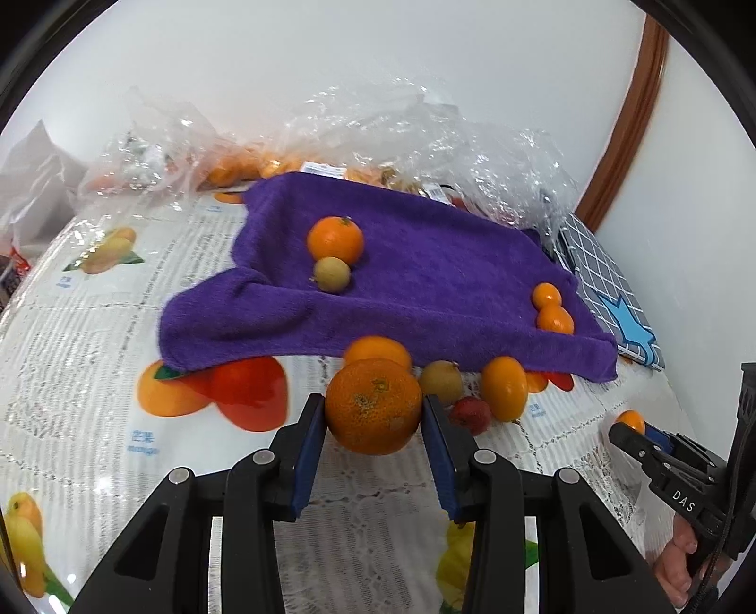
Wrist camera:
farther of the orange at [373, 401] and the purple towel at [444, 282] = purple towel
the orange at [373, 401] width estimate (cm) = 4
Distance (the purple towel at [444, 282], the orange at [373, 401]) (cm) = 18
